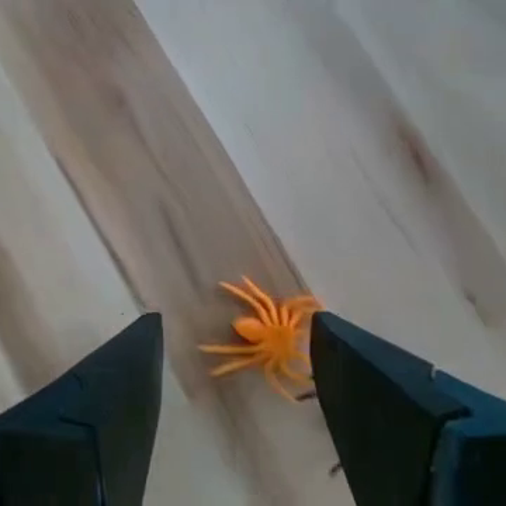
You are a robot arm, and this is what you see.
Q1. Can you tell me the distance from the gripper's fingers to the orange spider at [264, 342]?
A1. 15 mm, roughly.

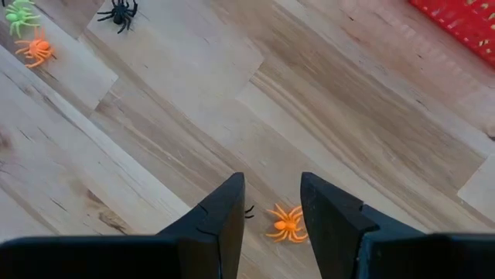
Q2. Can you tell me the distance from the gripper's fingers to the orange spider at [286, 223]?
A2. 92 mm, roughly.

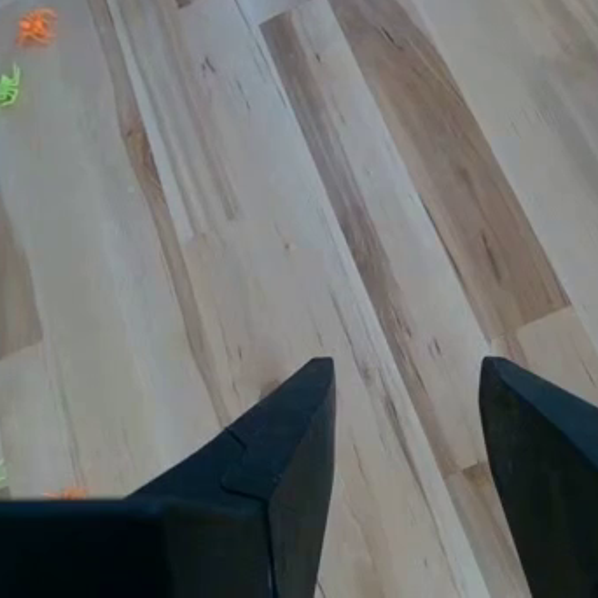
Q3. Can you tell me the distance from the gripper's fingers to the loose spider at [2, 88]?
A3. 396 mm, roughly.

